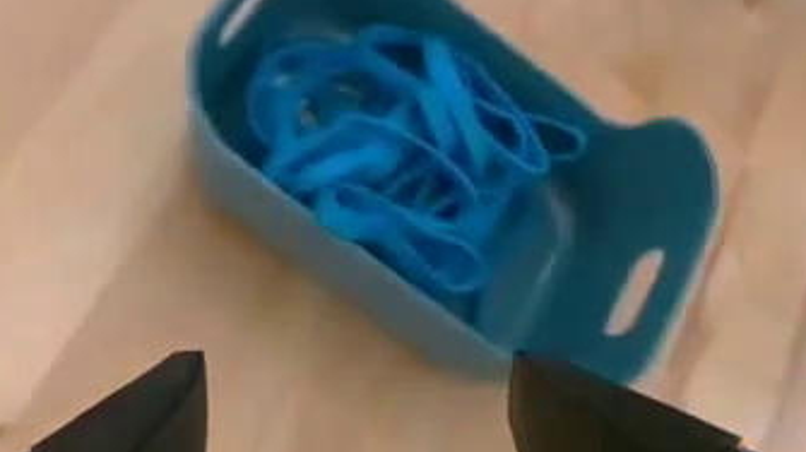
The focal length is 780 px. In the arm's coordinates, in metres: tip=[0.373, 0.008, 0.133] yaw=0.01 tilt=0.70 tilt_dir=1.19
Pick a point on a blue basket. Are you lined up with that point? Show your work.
Blue basket: pixel (626, 203)
Spot straight below the gripper: (183, 449)
Gap right in the picture ≈ 0.141 m
Gap up in the picture ≈ 0.081 m
Picture right, in the arm's axes = (cos(yaw), sin(yaw)) = (cos(0.01), sin(0.01)) = (1.000, 0.010)
Picture up, in the arm's axes = (-sin(yaw), cos(yaw)) = (-0.010, 1.000)
Move = gap right × picture right + gap up × picture up = 0.141 × (1.000, 0.010) + 0.081 × (-0.010, 1.000) = (0.140, 0.082) m
Goal = tip + move = (0.373, 0.008) + (0.140, 0.082) = (0.513, 0.090) m
Distance to move = √(0.140² + 0.082²) = 0.162 m
Lined up (within 0.02 m)? 0.162 ≥ 0.02, so no
